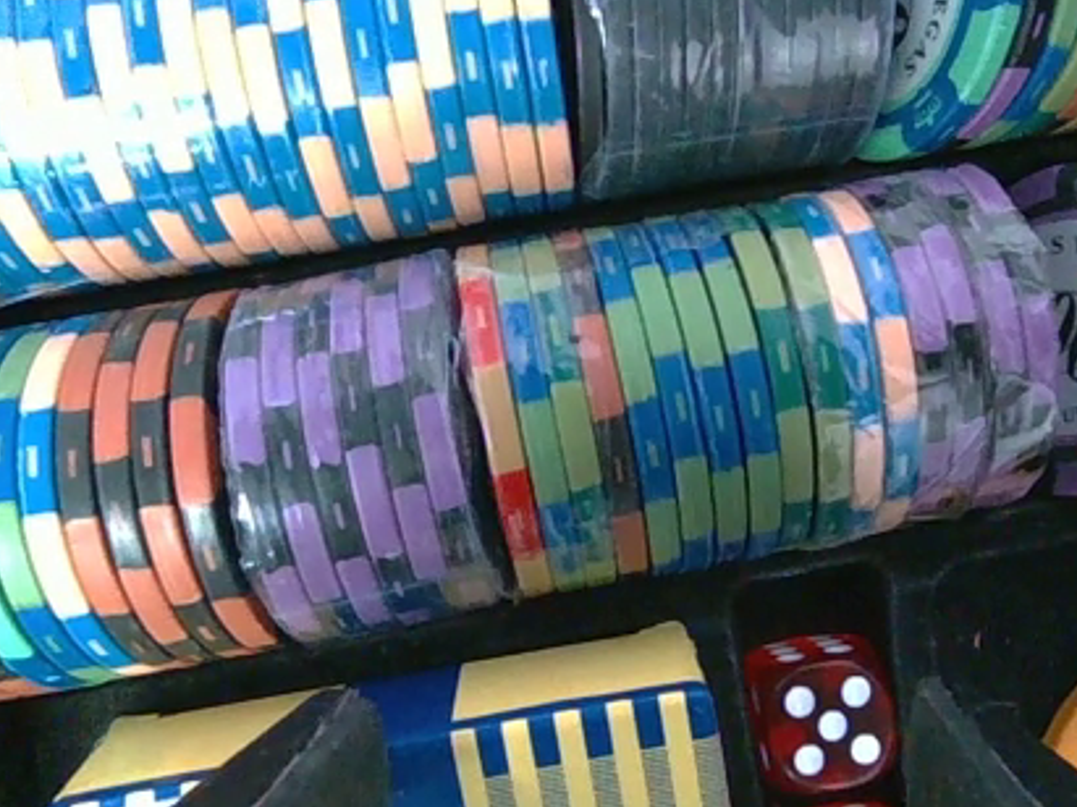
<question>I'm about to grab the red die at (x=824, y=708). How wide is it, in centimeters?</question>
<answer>1.6 cm.</answer>
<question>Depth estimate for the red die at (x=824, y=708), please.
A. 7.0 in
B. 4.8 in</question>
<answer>B</answer>
